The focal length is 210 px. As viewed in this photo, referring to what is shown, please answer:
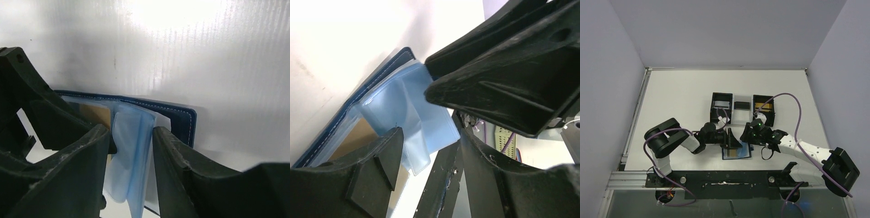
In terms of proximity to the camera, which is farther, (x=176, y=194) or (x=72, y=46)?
(x=72, y=46)

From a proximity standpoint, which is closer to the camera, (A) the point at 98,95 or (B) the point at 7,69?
(B) the point at 7,69

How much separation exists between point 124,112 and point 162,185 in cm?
8.5

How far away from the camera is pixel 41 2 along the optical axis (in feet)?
0.683

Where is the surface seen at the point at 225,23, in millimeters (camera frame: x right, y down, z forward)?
(58, -61, 153)

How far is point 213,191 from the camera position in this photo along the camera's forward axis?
0.048 meters

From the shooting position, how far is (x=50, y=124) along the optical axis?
7.20 inches

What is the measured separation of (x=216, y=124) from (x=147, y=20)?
0.101 metres

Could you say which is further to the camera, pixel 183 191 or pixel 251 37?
pixel 251 37

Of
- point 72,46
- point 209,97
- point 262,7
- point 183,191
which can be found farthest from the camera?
point 72,46

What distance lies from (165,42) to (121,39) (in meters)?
0.041

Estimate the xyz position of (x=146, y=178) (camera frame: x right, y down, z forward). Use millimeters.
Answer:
(1, 62, 190)

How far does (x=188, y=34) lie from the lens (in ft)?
0.540

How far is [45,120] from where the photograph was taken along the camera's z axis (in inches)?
7.12

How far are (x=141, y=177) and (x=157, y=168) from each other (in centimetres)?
6.5

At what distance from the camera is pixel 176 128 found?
18.6 cm

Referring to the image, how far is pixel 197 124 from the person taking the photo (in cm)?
18.2

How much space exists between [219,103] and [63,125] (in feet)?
0.431

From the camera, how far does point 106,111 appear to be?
0.200 m

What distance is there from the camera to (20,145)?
0.618 feet

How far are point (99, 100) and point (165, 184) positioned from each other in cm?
13.0

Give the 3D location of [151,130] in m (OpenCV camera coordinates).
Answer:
(0.005, 0.017, 0.171)

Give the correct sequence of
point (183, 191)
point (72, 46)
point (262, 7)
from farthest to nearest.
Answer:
point (72, 46), point (262, 7), point (183, 191)
